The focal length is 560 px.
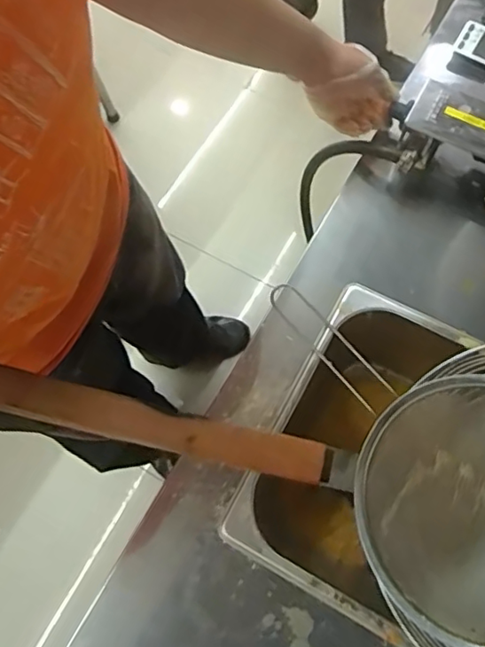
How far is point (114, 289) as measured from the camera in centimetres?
88.9

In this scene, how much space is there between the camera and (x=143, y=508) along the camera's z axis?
1.66 metres

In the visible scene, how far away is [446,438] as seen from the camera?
53.6cm

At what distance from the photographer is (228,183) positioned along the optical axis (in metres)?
1.73

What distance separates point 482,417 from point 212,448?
0.26m

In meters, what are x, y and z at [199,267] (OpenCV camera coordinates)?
(-0.121, -0.170, 1.646)

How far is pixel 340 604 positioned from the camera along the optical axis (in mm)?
468

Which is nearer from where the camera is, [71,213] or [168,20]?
[71,213]

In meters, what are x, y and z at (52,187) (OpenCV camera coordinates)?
(-0.126, -0.093, 0.382)

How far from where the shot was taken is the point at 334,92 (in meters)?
0.72

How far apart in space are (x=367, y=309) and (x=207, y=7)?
0.34 m

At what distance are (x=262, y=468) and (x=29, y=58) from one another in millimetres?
358

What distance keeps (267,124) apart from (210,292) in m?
0.60

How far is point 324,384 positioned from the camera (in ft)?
2.11

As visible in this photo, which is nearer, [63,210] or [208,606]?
[63,210]

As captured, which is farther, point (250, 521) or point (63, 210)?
point (250, 521)

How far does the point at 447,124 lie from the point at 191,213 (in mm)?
1109

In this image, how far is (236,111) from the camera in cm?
180.8

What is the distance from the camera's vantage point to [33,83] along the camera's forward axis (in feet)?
0.98

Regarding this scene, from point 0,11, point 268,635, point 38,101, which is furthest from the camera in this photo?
point 268,635

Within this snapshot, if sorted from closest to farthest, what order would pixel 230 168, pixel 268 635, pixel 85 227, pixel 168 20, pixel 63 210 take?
pixel 63 210
pixel 85 227
pixel 168 20
pixel 268 635
pixel 230 168

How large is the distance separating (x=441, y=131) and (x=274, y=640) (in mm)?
616

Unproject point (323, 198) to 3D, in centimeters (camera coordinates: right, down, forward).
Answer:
(23.2, -36.1, 155.4)
